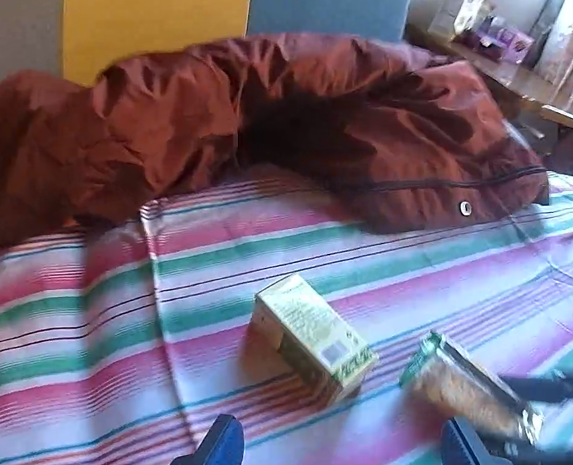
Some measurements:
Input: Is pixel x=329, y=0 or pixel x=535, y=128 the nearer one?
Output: pixel x=329, y=0
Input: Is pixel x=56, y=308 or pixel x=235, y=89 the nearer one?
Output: pixel x=56, y=308
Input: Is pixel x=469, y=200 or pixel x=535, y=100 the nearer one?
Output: pixel x=469, y=200
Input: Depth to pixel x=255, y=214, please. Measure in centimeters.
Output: 29.5
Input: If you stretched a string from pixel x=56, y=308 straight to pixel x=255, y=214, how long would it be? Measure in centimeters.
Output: 16.3
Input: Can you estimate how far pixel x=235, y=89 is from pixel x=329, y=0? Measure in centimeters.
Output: 62.7
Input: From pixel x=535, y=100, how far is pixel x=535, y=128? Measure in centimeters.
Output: 16.2
